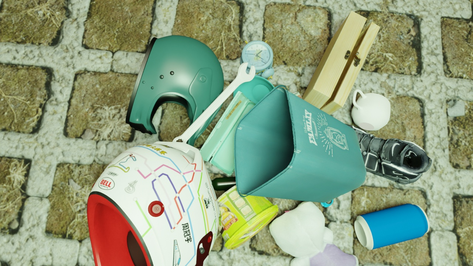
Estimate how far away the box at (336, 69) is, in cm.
83.2
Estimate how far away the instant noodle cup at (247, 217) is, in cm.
76.3
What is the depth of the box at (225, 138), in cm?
81.2
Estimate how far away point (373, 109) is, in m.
0.80
